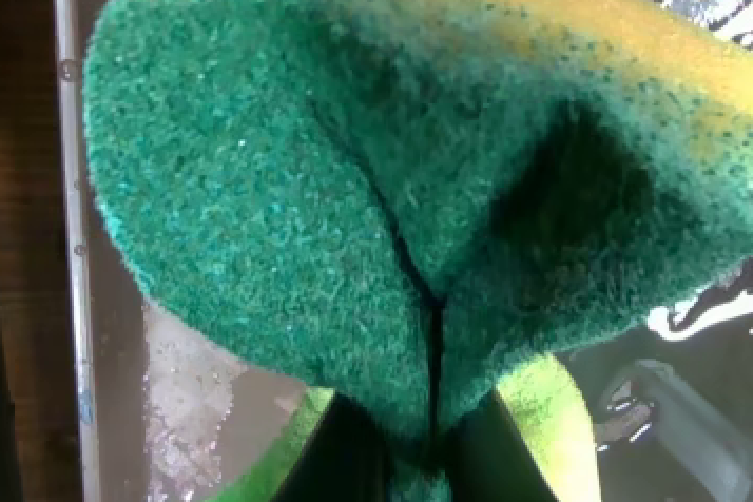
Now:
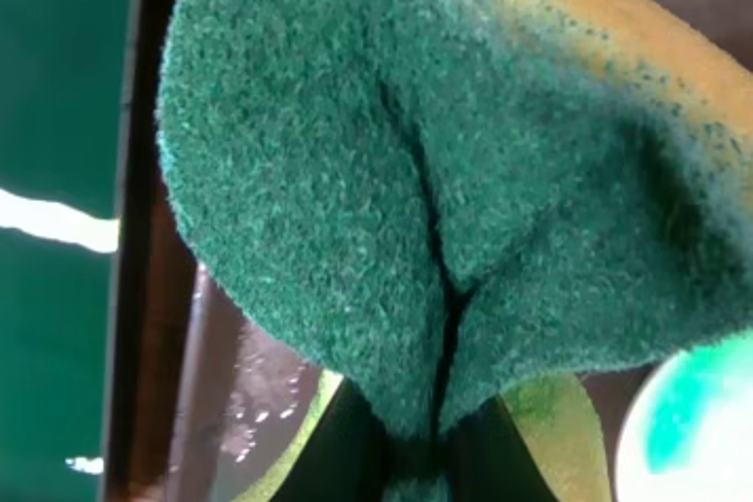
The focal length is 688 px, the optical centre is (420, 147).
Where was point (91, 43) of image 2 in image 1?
out of view
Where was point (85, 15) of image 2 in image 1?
out of view
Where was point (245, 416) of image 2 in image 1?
out of view
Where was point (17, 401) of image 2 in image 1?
out of view
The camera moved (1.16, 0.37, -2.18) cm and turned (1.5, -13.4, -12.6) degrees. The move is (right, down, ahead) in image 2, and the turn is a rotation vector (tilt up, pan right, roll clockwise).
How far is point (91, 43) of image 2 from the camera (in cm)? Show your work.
Match in image 1: out of view, so can't triangulate
Estimated depth ≈ 18.0 cm
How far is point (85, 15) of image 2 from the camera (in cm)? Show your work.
Match in image 1: out of view, so can't triangulate
Estimated depth ≈ 17.7 cm
